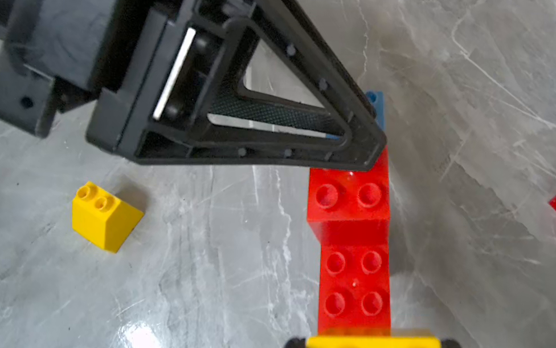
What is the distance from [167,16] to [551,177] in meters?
0.272

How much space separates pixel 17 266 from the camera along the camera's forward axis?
0.336 m

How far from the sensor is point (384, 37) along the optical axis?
33.1 centimetres

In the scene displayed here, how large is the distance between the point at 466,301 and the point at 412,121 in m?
0.132

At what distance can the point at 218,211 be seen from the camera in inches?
12.22

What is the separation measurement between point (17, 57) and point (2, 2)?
1.27 inches

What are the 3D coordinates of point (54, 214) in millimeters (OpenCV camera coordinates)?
(-161, 26, 345)

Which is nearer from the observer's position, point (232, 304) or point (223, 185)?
point (232, 304)

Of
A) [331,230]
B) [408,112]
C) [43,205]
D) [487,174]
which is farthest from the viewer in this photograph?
[43,205]

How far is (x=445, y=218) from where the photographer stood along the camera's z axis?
10.28 inches

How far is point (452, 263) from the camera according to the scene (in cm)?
25.0

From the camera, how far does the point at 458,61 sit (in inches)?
11.91

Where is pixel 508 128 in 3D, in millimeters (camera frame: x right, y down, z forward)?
(181, -33, 270)

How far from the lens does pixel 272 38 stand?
120 mm

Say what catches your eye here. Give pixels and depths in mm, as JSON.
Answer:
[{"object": "red bricks", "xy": [351, 253], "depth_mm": 174}]

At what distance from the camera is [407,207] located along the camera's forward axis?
0.891 feet

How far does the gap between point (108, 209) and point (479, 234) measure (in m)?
0.256

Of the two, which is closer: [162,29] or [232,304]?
[162,29]
